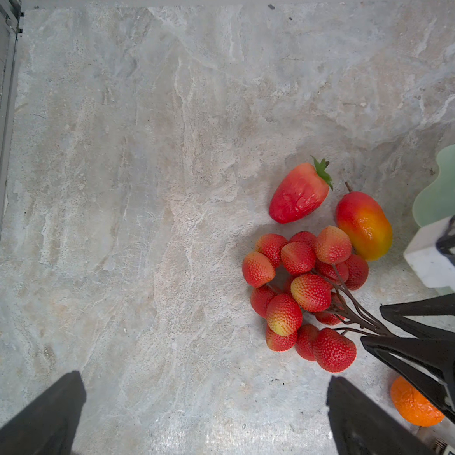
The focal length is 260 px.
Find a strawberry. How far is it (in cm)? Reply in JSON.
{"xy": [301, 193], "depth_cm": 31.3}
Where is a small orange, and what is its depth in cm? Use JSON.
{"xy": [415, 408], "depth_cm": 28.6}
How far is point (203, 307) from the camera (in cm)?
32.2
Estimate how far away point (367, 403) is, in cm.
7.7
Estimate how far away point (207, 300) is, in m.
0.323
